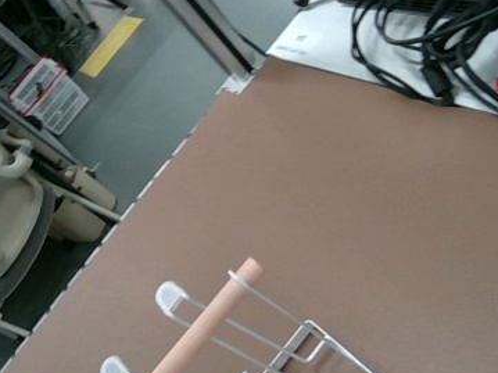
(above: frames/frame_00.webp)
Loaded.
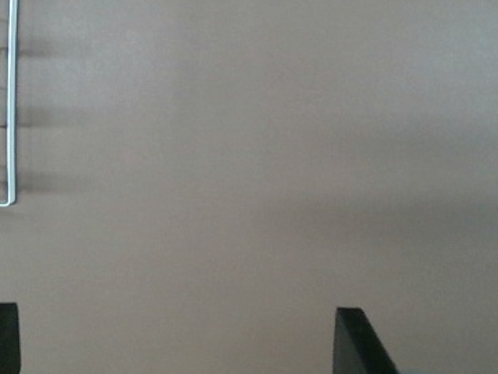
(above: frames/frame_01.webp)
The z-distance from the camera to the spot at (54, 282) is 58.8 cm.
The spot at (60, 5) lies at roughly 53.6 cm from the camera.
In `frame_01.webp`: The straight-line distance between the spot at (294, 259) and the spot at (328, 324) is 8.3 cm.
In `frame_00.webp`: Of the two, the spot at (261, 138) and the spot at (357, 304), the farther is the spot at (261, 138).
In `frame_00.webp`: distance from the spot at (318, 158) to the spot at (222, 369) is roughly 24.5 cm
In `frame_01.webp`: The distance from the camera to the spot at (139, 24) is 54.3 cm.
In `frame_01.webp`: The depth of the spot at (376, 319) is 60.4 cm.
